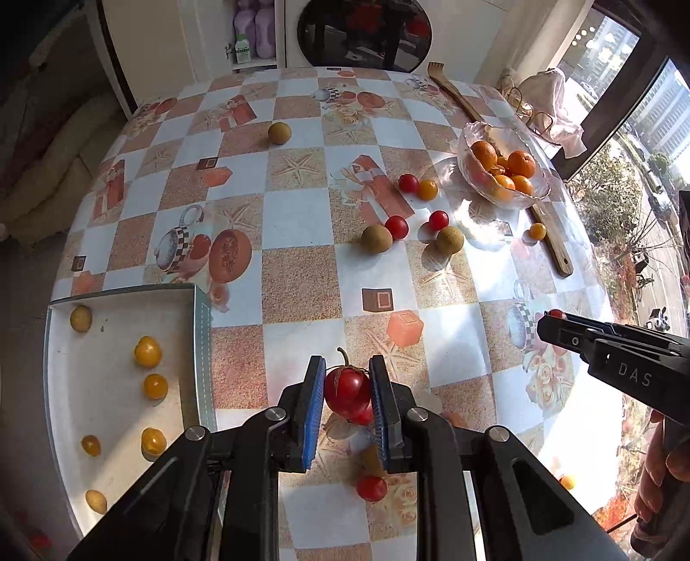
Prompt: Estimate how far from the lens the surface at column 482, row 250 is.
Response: 24.5 centimeters

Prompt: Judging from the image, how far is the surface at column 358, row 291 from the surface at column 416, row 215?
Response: 10.0 centimeters

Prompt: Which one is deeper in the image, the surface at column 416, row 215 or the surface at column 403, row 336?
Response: The surface at column 416, row 215

